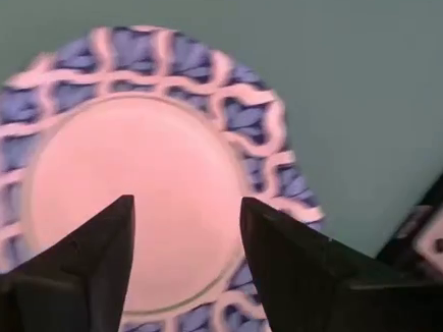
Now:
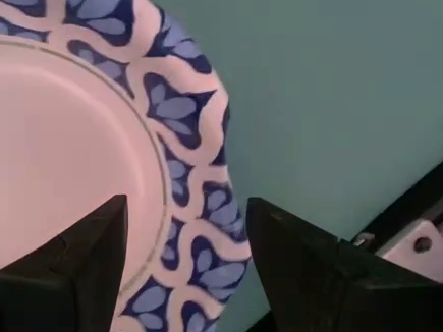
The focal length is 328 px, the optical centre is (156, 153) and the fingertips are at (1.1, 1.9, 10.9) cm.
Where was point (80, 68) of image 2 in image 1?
[171, 105]
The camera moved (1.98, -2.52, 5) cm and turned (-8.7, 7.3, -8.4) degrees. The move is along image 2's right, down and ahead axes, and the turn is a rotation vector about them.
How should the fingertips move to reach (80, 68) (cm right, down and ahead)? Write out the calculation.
Same point in image 1: (171, 105)
Lens distortion: small
Without the rotation = (171, 105) rotated by (8.7, -7.3, 8.4) degrees = (140, 52)
Shift in x = 140 - 80 = 60 px
Pixels from centre = 140 - 156 = -16 px
Depth = (focal length * move right - pixels from centre * move ahead) / shift = (328 * 1.98 - (-16) * 5) / 60 = (649.44 - (-80)) / 60 = 729.44 / 60 = 12.2 cm
Right of the camera = (x - centre x) * depth / focal length = (80 - 156) * 12.2 / 328 = -2.8 cm
Down from the camera = (y - centre y) * depth / focal length = (68 - 153) * 12.2 / 328 = -3.2 cm
From the fingertips = (right, down, depth) - fingertips = (-2.8, -3.2, 12.2) - (1.1, 1.9, 10.9) = (-3.9, -5.1, 1.3) cm
Is that point where the fingertips would close? no
